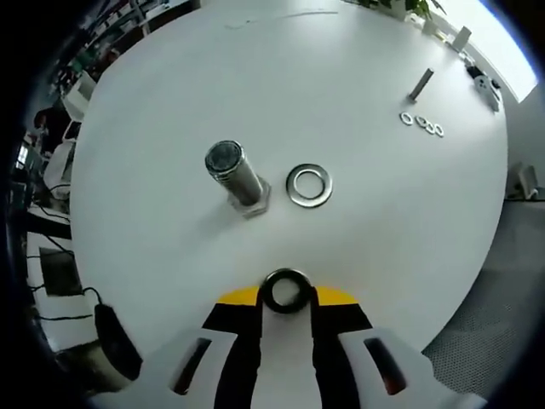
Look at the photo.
Work out how far the washer at (307, 168) is from the camera's viewpoint.
[A] 45 centimeters [B] 8 centimeters [C] 26 centimeters [D] 14 centimeters
D
How wide is the washer at (307, 168) where the fingers would close on it?
[A] 4 centimeters [B] 6 centimeters
A
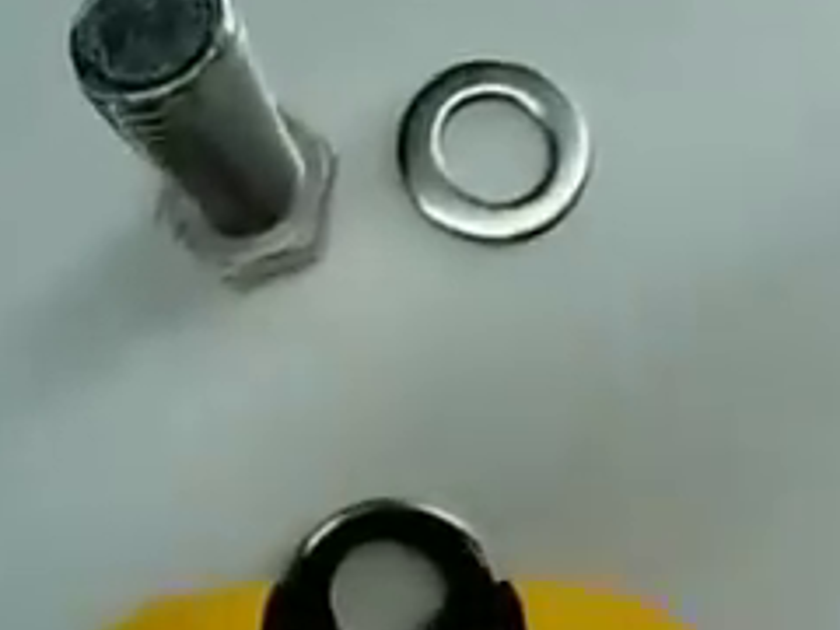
Work out how far the washer at (477, 218) is from the camera's viewpoint.
[A] 6 centimeters [B] 20 centimeters [C] 14 centimeters [D] 9 centimeters
C
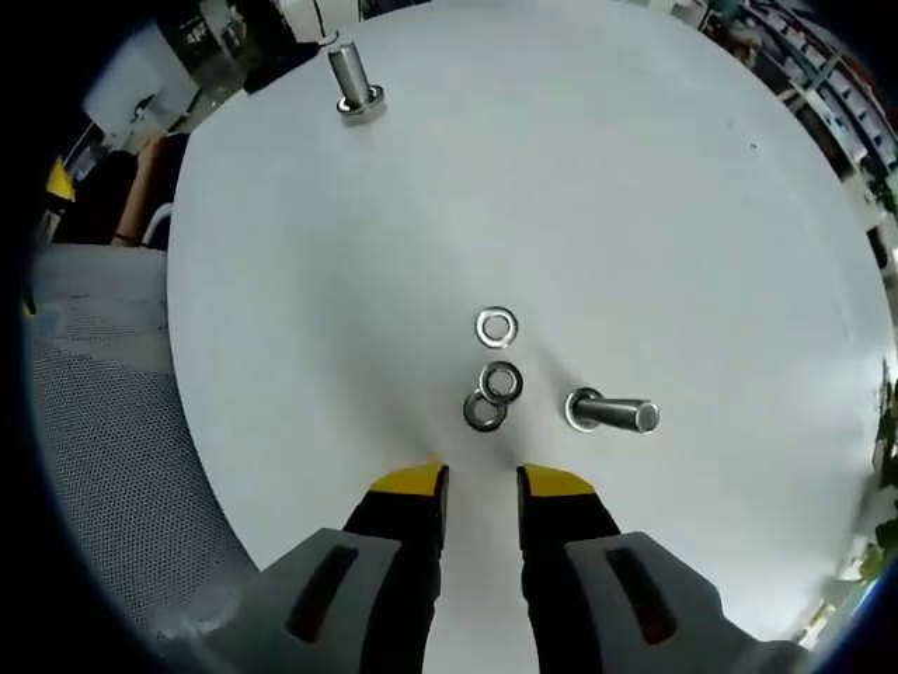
Work out how far the washer at (494, 312) is from the camera's viewpoint.
[A] 13 centimeters [B] 28 centimeters
A
